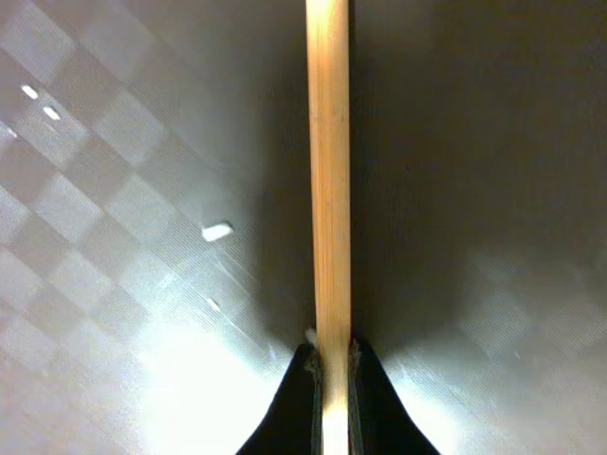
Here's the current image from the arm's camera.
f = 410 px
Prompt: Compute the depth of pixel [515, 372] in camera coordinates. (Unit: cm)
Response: about 8.9 cm

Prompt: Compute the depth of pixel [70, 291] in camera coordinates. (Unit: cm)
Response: about 10.3 cm

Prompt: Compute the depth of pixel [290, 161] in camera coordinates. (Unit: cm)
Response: about 8.5 cm

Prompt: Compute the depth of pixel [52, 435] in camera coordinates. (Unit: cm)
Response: about 11.7 cm

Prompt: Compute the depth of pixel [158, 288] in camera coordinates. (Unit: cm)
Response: about 9.9 cm

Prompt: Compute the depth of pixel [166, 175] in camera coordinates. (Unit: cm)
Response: about 9.1 cm

